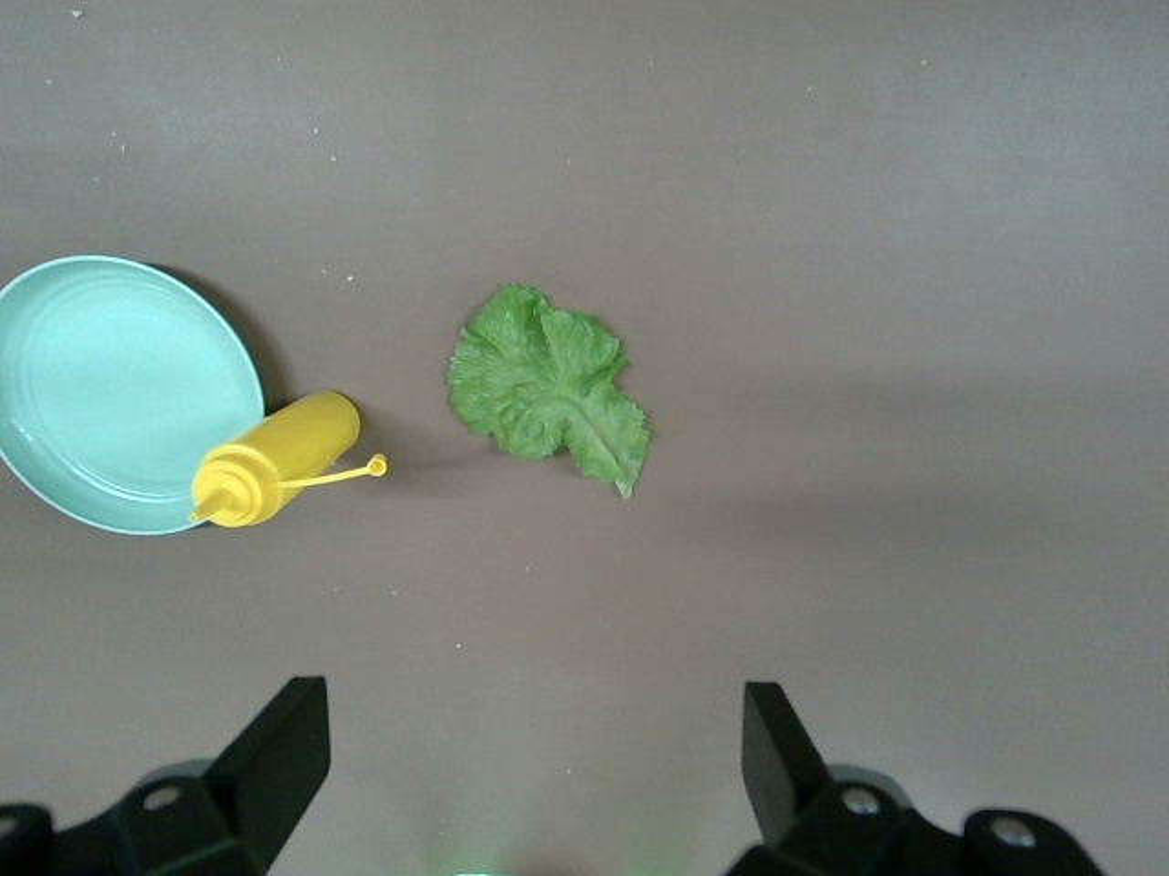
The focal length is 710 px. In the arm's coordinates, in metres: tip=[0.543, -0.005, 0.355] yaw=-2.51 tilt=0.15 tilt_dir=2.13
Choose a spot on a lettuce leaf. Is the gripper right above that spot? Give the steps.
Lettuce leaf: at (545, 387)
Going straight down, the gripper lands at: (573, 398)
Error right in the image ≈ -0.019 m
Error up in the image ≈ 0.008 m
Image right, in the arm's axes = (cos(yaw), sin(yaw)) = (cos(-2.51), sin(-2.51)) = (-0.807, -0.590)
Image up, in the arm's axes = (-sin(yaw), cos(yaw)) = (0.590, -0.807)
Move = error right · image right + error up · image up = -0.019 · (-0.807, -0.590) + 0.008 · (0.590, -0.807) = (0.020, 0.005) m
New position = tip + move = (0.543, -0.005) + (0.020, 0.005) = (0.563, 0.000) m
Length of the move = √(0.020² + 0.005²) = 0.021 m
Lined up (within 0.02 m)? 0.021 ≥ 0.02, so no
